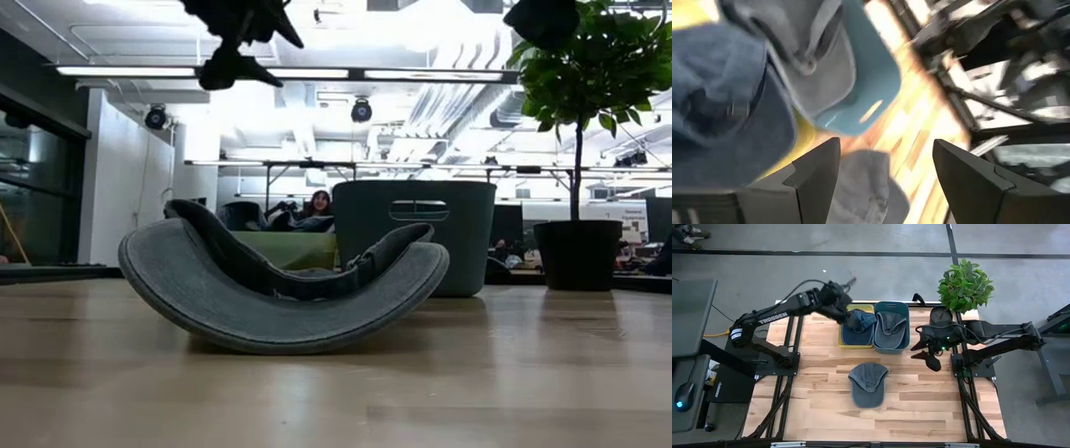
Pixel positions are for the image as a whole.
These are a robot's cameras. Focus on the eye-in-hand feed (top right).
[request] How far does the blue cap @ [728, 106] sit from the gripper fingertips?
[reply] 21.4 cm
